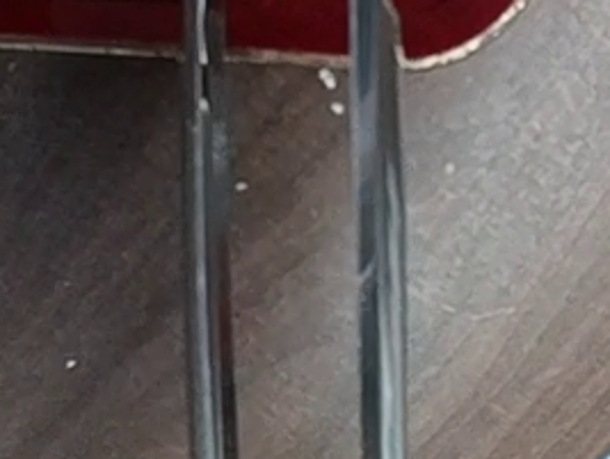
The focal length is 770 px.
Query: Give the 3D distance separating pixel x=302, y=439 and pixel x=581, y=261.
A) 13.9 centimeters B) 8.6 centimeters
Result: B
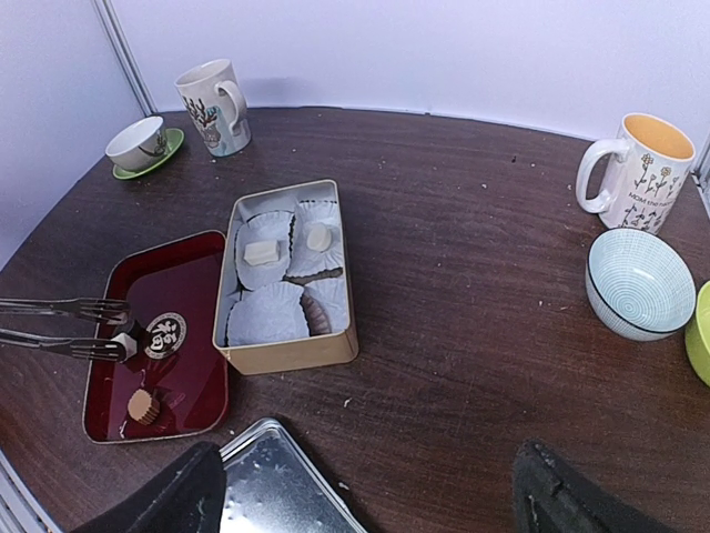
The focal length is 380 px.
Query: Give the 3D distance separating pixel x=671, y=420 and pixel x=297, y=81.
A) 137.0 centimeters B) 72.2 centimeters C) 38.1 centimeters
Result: B
